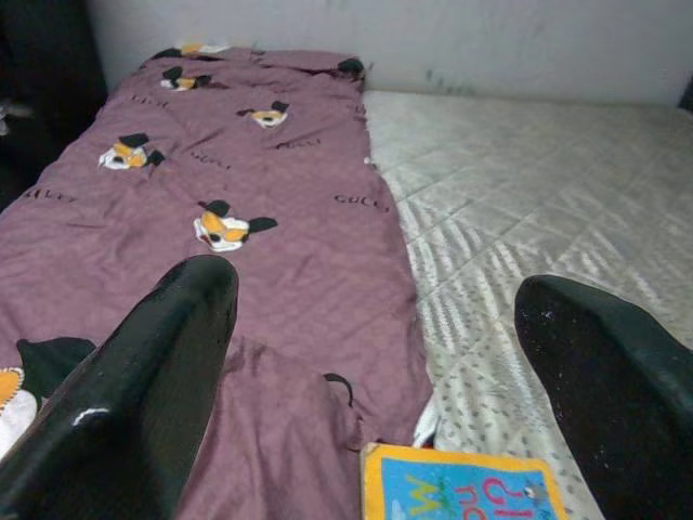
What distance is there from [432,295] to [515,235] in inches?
9.43

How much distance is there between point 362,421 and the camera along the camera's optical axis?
0.44 m

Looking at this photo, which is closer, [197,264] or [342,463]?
[197,264]

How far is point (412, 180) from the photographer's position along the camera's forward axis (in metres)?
0.90

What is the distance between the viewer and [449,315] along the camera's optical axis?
1.970ft

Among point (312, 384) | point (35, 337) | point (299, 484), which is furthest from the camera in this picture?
point (35, 337)

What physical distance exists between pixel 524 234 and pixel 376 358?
16.63 inches

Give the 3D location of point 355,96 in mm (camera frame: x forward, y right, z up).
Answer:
(1178, 20, 435)

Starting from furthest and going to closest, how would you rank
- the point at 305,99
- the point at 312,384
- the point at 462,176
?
the point at 305,99 > the point at 462,176 > the point at 312,384

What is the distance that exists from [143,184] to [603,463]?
2.710ft

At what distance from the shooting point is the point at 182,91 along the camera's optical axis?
1.10 metres

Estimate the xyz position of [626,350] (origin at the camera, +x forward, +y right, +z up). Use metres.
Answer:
(0.066, 0.042, -0.013)

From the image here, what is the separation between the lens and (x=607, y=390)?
0.230ft

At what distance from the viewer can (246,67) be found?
1.20m

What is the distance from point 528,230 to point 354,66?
72.7cm

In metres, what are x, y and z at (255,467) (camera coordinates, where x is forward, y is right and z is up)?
(0.345, -0.072, -0.161)

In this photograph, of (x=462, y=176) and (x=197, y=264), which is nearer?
(x=197, y=264)

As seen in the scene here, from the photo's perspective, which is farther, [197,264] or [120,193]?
[120,193]

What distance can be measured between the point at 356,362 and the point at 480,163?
67.1 centimetres

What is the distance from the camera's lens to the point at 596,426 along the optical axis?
0.242ft

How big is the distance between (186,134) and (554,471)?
0.87 meters

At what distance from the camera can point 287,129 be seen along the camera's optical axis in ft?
3.22

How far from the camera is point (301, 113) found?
3.447ft
